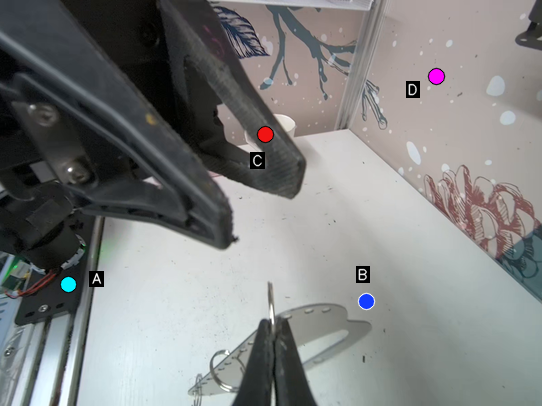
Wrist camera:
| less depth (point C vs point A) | point C |
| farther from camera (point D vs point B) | point D |
